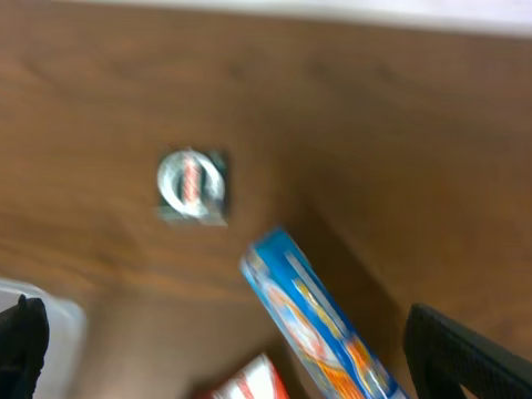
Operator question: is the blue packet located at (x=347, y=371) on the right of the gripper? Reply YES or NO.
YES.
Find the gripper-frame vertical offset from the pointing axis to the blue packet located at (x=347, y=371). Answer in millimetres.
117 mm down.
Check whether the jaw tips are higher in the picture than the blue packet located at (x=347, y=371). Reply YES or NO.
YES.
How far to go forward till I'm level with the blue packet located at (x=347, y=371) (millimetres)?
Approx. 84 mm.
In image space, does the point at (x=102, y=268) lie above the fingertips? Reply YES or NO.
YES.
